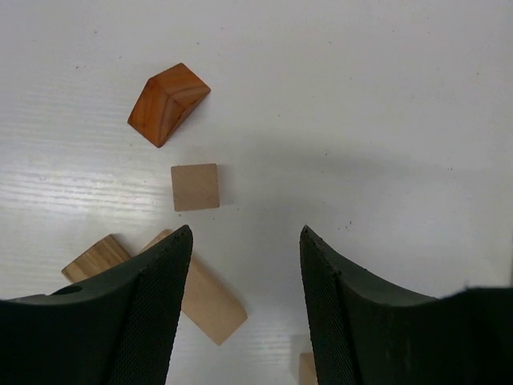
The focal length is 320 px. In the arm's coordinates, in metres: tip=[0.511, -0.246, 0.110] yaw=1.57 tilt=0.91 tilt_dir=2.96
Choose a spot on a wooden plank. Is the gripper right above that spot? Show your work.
Wooden plank: at (106, 254)
Going straight down, the gripper lands at: (221, 218)
Error right in the picture ≈ -0.075 m
Error up in the picture ≈ -0.021 m
Picture right, in the arm's axes = (cos(yaw), sin(yaw)) = (cos(1.57), sin(1.57)) = (0.001, 1.000)
Picture up, in the arm's axes = (-sin(yaw), cos(yaw)) = (-1.000, 0.001)
Move = error right × picture right + error up × picture up = -0.075 × (0.001, 1.000) + (-0.021) × (-1.000, 0.001) = (0.021, -0.075) m
Goal = tip + move = (0.511, -0.246) + (0.021, -0.075) = (0.532, -0.321) m
Distance to move = √(0.021² + (-0.075)²) = 0.078 m
Lined up (within 0.02 m)? 0.078 ≥ 0.02, so no
